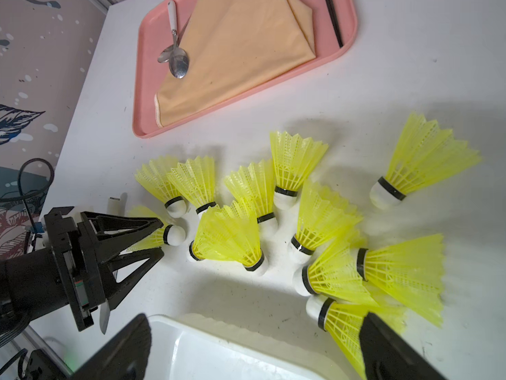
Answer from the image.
Query: the move, not forward, that aims the claw at the shuttlecock @ column 431, row 156? Round it.
Result: right: 15 cm; up: 3 cm
Query: For alignment with the spoon @ column 178, row 62, what lateral step should the arm take? Round it.
Result: left: 12 cm
Query: Report the distance the shuttlecock @ column 431, row 156 lies ahead of the fingertips along the gripper's heading. Round it.
Result: 13 cm
Query: In the direction the gripper is pointing, how far off is the spoon @ column 178, row 62? Round it.
Result: 37 cm
Query: Going by the picture from the wrist, should the gripper shift up or shift down to point at the spoon @ column 178, row 62?
Result: up
